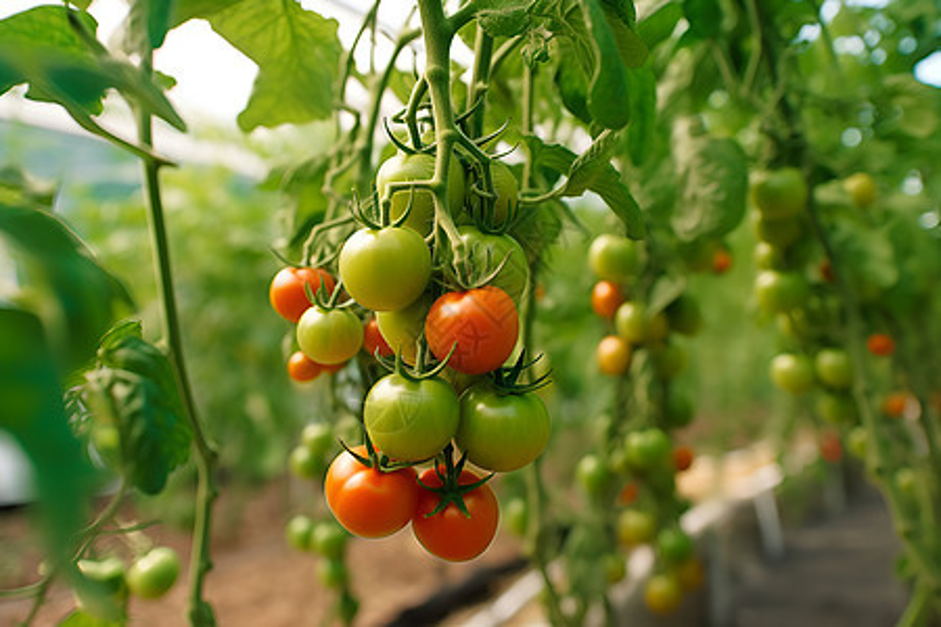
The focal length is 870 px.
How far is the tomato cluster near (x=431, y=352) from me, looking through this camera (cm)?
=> Approximately 52 centimeters
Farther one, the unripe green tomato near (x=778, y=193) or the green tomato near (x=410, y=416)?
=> The unripe green tomato
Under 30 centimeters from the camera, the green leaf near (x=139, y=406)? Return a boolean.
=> False
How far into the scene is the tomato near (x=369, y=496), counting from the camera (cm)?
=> Approximately 53 centimeters
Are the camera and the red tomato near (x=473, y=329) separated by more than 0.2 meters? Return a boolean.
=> True
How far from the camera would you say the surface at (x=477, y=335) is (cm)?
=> Approximately 49 centimeters
